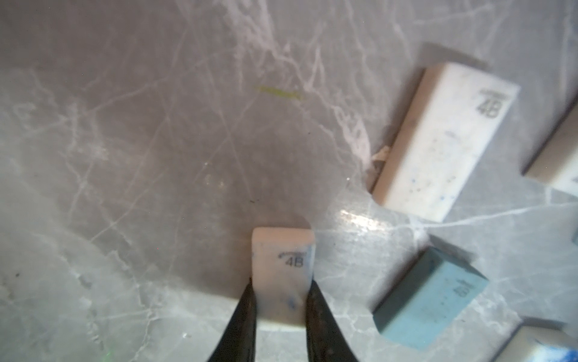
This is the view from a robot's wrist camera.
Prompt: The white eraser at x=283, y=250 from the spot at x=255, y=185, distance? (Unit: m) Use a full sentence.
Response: The white eraser at x=283, y=250 and the spot at x=255, y=185 sit about 0.026m from each other.

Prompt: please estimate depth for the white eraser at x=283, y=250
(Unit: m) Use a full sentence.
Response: Relative to the camera, the white eraser at x=283, y=250 sits at a depth of 0.079m.

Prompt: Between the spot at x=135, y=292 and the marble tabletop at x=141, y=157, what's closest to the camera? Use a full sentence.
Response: In this photo, of the spot at x=135, y=292 and the marble tabletop at x=141, y=157, the one closer to the camera is the marble tabletop at x=141, y=157.

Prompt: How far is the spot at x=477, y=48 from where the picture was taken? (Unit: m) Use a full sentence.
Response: The camera is separated from the spot at x=477, y=48 by 0.064m.

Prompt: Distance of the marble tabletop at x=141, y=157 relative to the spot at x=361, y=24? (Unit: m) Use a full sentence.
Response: In the real scene, the spot at x=361, y=24 and the marble tabletop at x=141, y=157 are separated by 0.085m, point to point.

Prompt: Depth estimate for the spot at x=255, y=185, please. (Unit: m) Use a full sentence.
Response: The camera is separated from the spot at x=255, y=185 by 0.078m.

